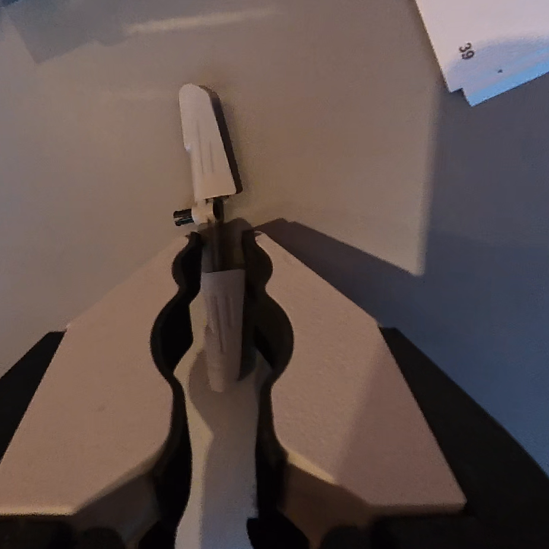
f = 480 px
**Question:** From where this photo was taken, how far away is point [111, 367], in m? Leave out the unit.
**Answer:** 0.084

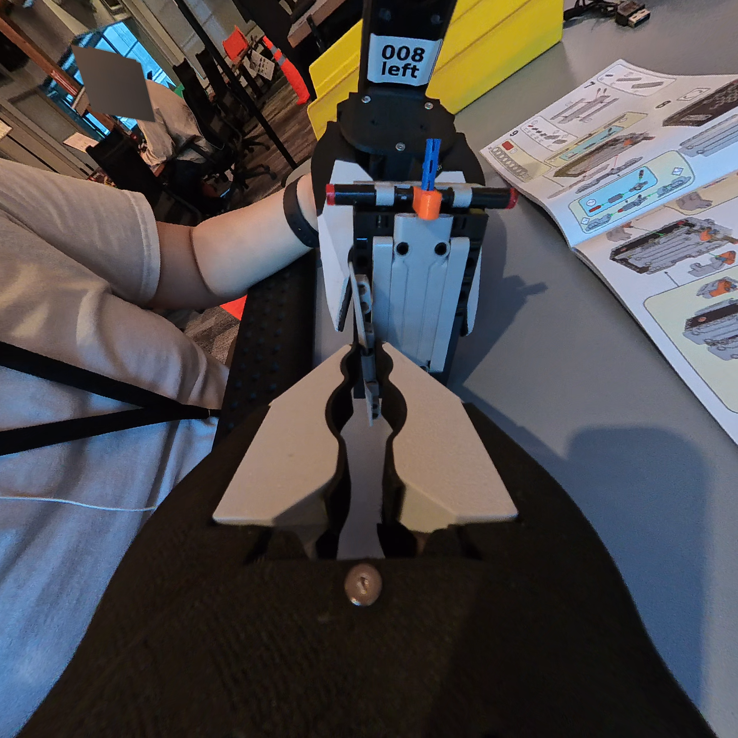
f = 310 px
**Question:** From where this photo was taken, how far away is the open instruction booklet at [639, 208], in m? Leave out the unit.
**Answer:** 0.189

